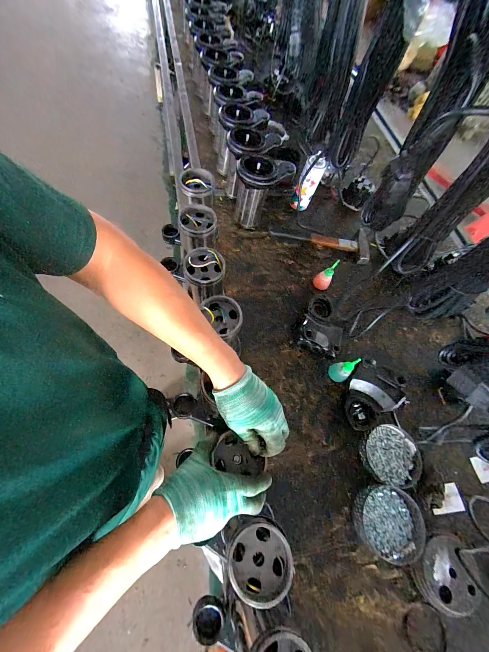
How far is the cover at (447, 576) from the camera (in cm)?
51.8
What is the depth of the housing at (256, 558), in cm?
36.6
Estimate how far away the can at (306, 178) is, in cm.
87.4
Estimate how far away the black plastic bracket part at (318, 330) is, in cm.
70.5
